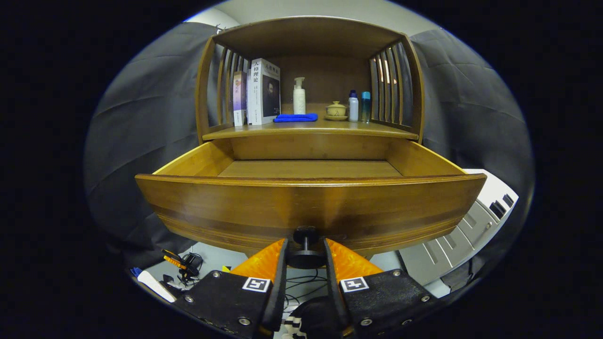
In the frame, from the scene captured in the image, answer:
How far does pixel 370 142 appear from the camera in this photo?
418 mm

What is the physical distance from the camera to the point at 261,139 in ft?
1.39

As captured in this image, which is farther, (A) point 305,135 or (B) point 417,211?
(A) point 305,135

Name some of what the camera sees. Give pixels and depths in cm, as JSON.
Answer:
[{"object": "knob", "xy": [305, 245], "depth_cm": 12.3}, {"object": "blue cloth", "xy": [296, 117], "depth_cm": 47.6}, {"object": "pump bottle", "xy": [299, 96], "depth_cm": 48.5}, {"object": "countertop", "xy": [310, 129], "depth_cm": 30.8}, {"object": "drawer", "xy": [308, 204], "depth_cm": 12.6}, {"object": "small lidded cup", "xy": [336, 109], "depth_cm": 48.2}]

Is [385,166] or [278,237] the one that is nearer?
[278,237]

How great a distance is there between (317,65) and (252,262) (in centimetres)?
74.7

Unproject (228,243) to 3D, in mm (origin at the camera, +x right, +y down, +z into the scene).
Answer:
(-97, 97, 156)

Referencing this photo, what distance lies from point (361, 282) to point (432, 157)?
0.947ft

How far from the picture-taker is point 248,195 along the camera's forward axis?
0.12 metres

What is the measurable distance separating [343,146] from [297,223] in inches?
13.78

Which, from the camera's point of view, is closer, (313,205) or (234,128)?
(313,205)

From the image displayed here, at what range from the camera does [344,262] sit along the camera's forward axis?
9.2cm

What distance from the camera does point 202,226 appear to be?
149 millimetres

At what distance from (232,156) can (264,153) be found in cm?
10.8

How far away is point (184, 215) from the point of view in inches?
5.73

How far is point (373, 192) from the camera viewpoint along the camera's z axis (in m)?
0.12

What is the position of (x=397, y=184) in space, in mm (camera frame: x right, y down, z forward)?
(77, 8, 114)

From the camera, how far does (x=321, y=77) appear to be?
1.735 ft
